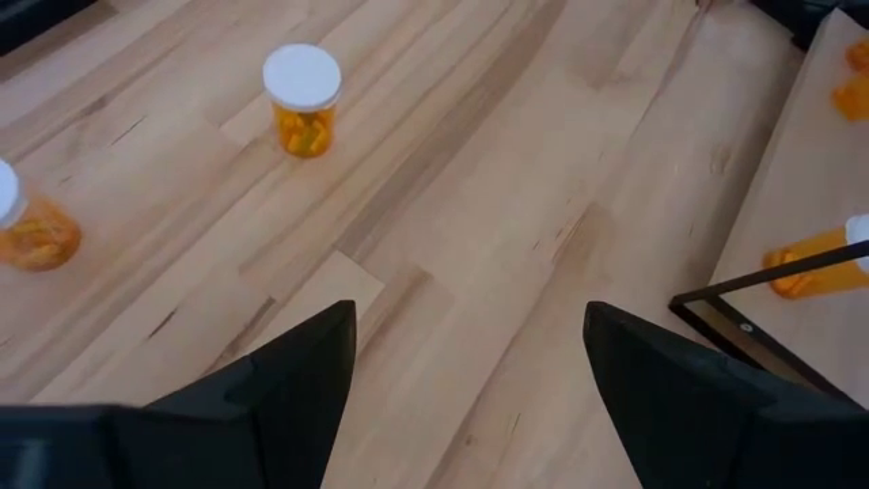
> Under 400 millimeters from my fingertips to the orange bottle seen at (843, 277)? Answer yes or no.
Yes
> The distance from the gripper fingertips to the white cap seen at (300, 68) is what? No need to be exact. Tell me briefly.
221 millimeters.
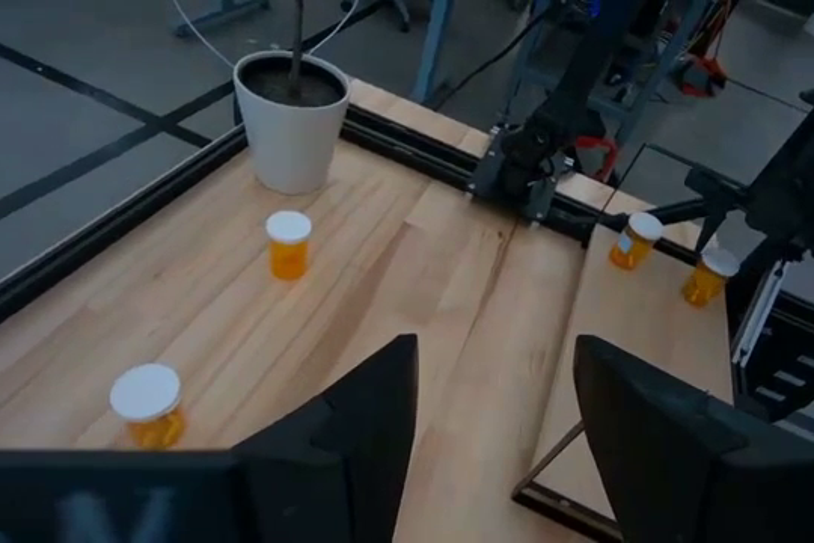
> Under 170 millimeters from my fingertips to the white cap seen at (145, 392)? Answer yes or no.
No
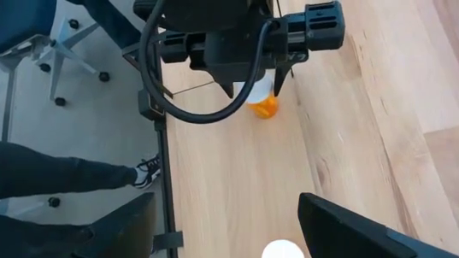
> Under 660 millimeters from my fingertips to the bottle seen at (262, 102)? Answer yes or no.
Yes
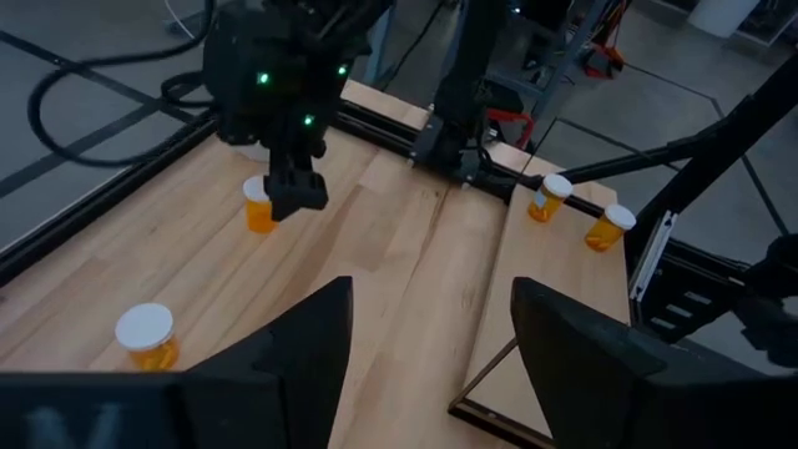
> Under 180 millimeters from my fingertips to the white cap seen at (145, 322)? Answer yes or no.
No
